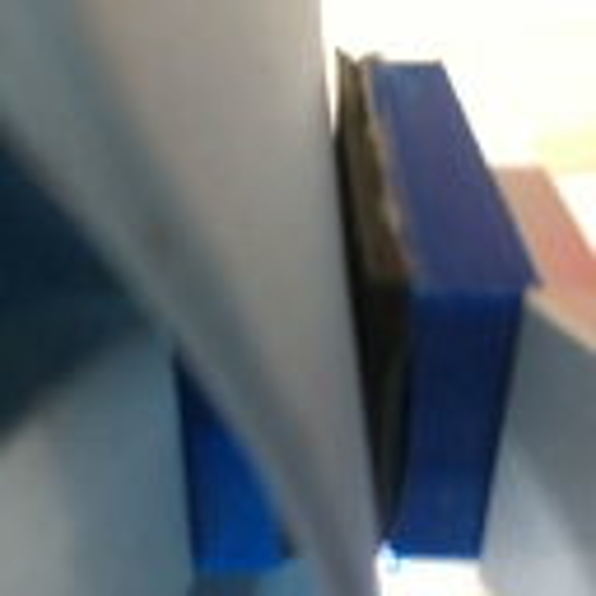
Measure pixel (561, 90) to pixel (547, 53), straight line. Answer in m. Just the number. 0.021
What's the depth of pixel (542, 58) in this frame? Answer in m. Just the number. 0.355
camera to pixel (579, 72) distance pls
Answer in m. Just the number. 0.358
